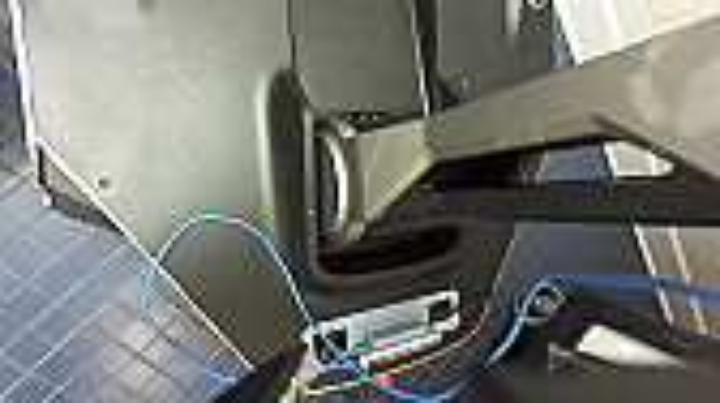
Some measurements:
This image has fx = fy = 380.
sensor-to-surface at x=636, y=32 distance: 88.4 centimeters.
depth margin the surface at x=100, y=255 over the surface at x=417, y=272: 11.1 centimeters.
camera-to-surface at x=632, y=156 distance: 113.6 centimeters.
depth at the surface at x=27, y=379: 57.7 centimeters.
the surface at x=130, y=126 distance from lens: 33.3 centimeters.
